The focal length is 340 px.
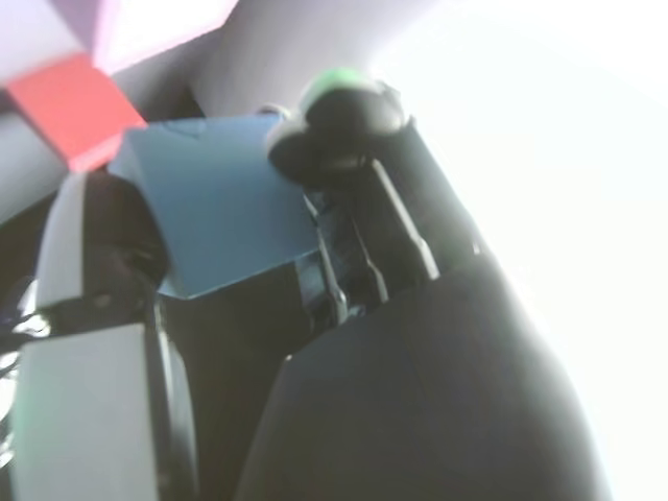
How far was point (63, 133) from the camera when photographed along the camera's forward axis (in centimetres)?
24.6
